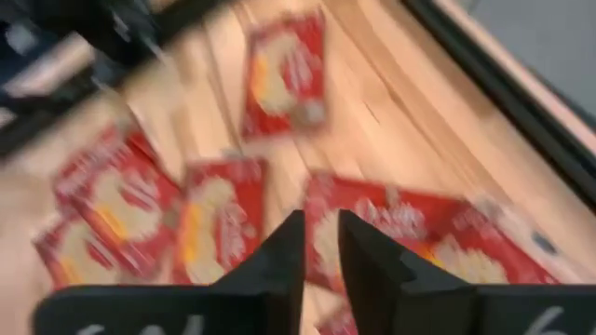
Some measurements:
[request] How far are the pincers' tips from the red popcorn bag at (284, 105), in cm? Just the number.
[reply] 26.3
